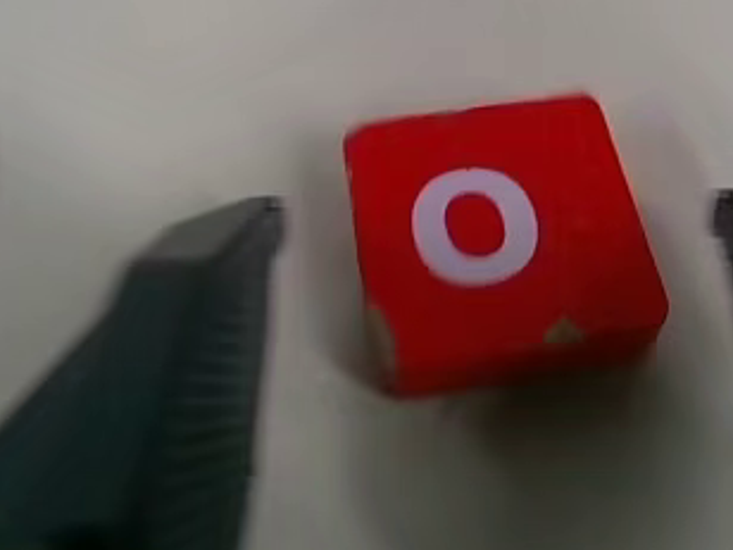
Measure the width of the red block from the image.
Roughly 31 mm.
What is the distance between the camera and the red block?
Roughly 104 mm.
